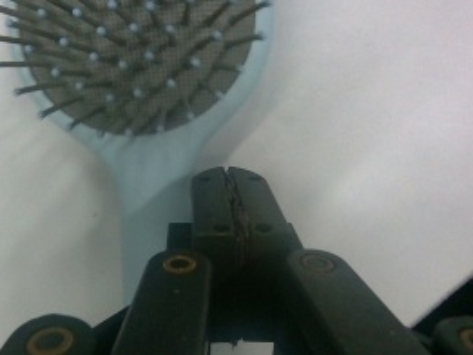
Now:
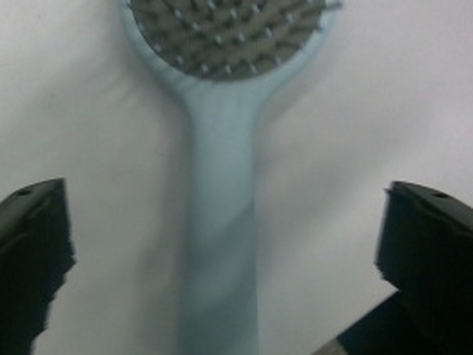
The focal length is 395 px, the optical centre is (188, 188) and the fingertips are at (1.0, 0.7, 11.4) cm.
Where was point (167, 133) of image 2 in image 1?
[98, 189]
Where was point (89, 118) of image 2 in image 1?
[9, 180]
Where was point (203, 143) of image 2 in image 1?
[128, 206]
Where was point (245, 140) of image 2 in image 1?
[179, 198]
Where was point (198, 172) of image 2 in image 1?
[128, 240]
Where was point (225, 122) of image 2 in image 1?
[150, 182]
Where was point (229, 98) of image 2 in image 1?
[152, 153]
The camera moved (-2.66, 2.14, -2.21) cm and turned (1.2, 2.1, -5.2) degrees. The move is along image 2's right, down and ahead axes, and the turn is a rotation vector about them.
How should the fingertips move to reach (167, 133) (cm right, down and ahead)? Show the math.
Same point in image 1: (98, 189)
Lens distortion: small
Corrected for the turn = (98, 189) rotated by (-1.2, -2.1, 5.2) degrees = (83, 188)
Disparity in x = 83 − 167 = -84 px
Pixels from centre = 83 − 188 = -105 px
Depth = (focal length × move right − pixels from centre × move ahead) ÷ disparity = (395 × (-2.66) − (-105) × (-2.21)) ÷ (-84) = (-1050.7 − 232.05) ÷ (-84) = -1282.75 ÷ (-84) = 15.3 cm
Right of the camera = (x − centre x) × depth ÷ focal length = (167 − 188) × 15.3 ÷ 395 = -0.8 cm
Down from the camera = (y − centre y) × depth ÷ focal length = (133 − 188) × 15.3 ÷ 395 = -2.1 cm
Offset = (right, down, depth) − fingertips = (-0.8, -2.1, 15.3) − (1.0, 0.7, 11.4) = (-1.8, -2.8, 3.9) cm
Would the fingertips close on that exact spot? no
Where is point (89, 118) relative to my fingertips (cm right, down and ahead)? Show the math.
Same point in image 1: (9, 180)
Lens distortion: small
Corrected for the turn = (9, 180) rotated by (-1.2, -2.1, 5.2) degrees = (-7, 171)
Disparity in x = -7 − 89 = -96 px
Pixels from centre = -7 − 188 = -195 px
Depth = (focal length × move right − pixels from centre × move ahead) ÷ disparity = (395 × (-2.66) − (-195) × (-2.21)) ÷ (-96) = (-1050.7 − 430.95) ÷ (-96) = -1481.65 ÷ (-96) = 15.4 cm
Right of the camera = (x − centre x) × depth ÷ focal length = (89 − 188) × 15.4 ÷ 395 = -3.9 cm
Down from the camera = (y − centre y) × depth ÷ focal length = (118 − 188) × 15.4 ÷ 395 = -2.7 cm
Offset = (right, down, depth) − fingertips = (-3.9, -2.7, 15.4) − (1.0, 0.7, 11.4) = (-4.9, -3.4, 4.0) cm
Would the fingertips close on that exact spot? no
